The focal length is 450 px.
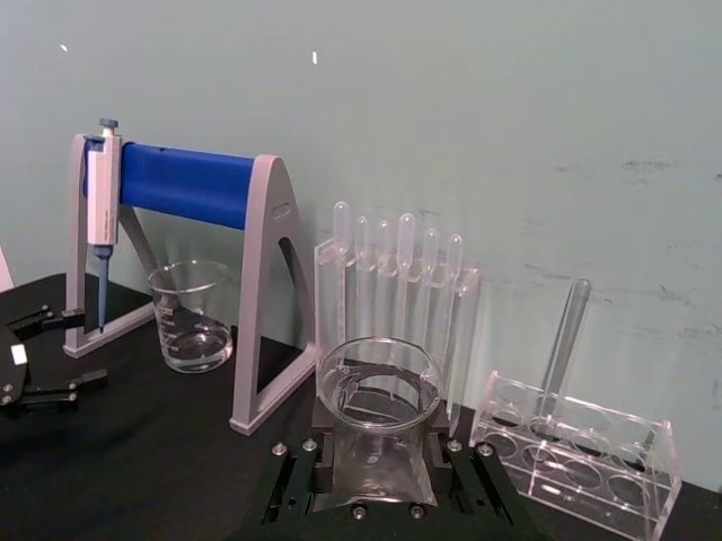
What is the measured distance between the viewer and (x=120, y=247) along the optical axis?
720 mm

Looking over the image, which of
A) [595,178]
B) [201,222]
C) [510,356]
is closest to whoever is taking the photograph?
[595,178]

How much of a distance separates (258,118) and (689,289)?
0.447m

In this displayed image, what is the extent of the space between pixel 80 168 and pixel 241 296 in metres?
0.266

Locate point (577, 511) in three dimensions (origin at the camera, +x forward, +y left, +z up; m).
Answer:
(0.380, -0.189, -0.208)

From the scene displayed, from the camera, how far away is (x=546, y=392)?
1.452ft

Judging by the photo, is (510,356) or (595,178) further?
(510,356)

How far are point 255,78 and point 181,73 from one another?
11.6 cm

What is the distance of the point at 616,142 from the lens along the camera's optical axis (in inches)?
13.49

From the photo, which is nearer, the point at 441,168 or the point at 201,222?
the point at 441,168

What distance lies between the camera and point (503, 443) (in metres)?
0.436

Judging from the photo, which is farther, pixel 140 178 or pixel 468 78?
pixel 140 178

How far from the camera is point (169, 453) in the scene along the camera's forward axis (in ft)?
1.404

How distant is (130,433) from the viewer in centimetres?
45.1

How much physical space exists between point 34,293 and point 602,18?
0.833 metres

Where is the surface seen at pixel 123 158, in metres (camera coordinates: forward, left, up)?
(0.491, 0.261, 0.125)

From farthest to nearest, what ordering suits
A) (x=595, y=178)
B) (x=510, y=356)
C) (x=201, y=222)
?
(x=201, y=222)
(x=510, y=356)
(x=595, y=178)

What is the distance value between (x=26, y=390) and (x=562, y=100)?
47.9 centimetres

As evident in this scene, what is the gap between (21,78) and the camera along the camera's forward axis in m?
0.687

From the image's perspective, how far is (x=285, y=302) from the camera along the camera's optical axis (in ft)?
1.936

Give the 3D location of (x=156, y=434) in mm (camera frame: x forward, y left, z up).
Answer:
(450, 206, -167)

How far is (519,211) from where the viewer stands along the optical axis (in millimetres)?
398

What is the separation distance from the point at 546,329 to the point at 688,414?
5.41 inches
